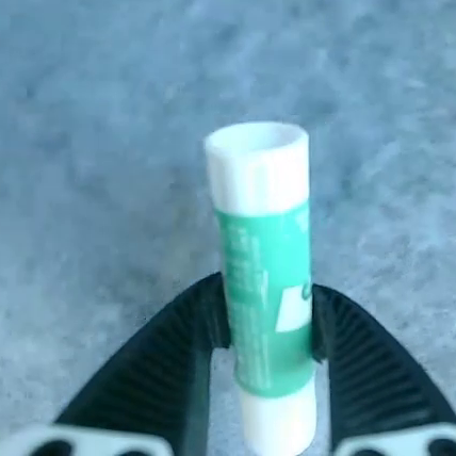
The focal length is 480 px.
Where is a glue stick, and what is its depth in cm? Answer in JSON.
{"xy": [257, 160], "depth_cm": 9.4}
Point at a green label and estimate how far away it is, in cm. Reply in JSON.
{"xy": [266, 248], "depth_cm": 10.2}
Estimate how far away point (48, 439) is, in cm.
7.1
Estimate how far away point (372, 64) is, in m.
0.13
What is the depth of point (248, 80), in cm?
12.8
